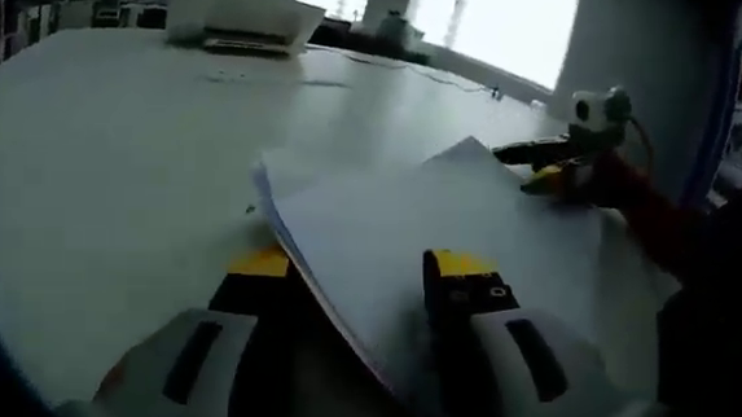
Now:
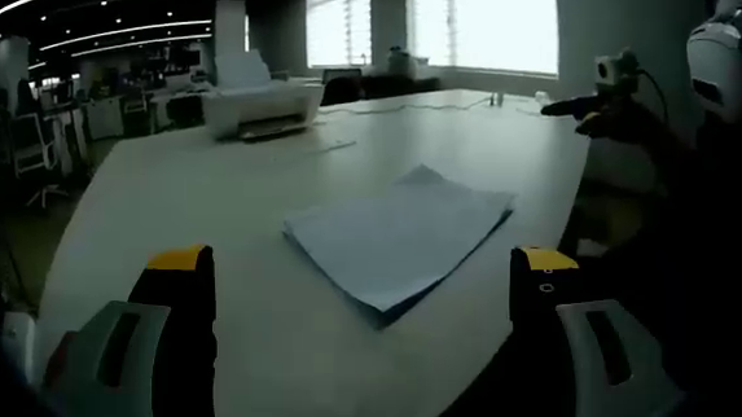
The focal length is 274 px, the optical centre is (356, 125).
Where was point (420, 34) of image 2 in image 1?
[422, 7]
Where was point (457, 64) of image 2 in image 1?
[453, 48]
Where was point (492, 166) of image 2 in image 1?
hidden
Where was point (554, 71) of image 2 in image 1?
[551, 87]
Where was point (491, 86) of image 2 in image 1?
[483, 79]
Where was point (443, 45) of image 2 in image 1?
[444, 25]
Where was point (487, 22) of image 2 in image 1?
[497, 17]
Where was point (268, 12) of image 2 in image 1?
out of view
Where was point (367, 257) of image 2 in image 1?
hidden
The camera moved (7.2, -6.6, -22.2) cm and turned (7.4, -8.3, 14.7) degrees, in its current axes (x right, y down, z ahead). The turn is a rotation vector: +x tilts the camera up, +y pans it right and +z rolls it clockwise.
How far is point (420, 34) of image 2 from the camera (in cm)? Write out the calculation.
Match in image 1: (422, 7)
Lens distortion: too large to triangulate
Depth ≈ 296.6 cm
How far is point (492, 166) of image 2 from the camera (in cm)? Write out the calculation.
Match in image 1: hidden, so can't triangulate
Depth ≈ 55.5 cm
